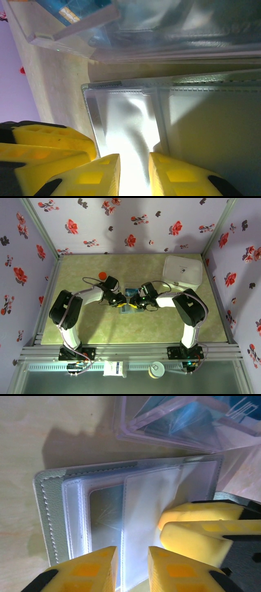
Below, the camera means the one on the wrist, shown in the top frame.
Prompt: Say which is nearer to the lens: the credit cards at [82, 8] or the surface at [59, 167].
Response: credit cards at [82, 8]

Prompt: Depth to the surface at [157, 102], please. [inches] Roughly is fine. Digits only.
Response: 3

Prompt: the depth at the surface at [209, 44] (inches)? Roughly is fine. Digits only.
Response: 2

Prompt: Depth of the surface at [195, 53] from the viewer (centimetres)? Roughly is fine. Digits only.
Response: 6

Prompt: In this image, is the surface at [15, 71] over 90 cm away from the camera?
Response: no

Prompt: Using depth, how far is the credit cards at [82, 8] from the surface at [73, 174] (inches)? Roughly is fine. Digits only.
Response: 3

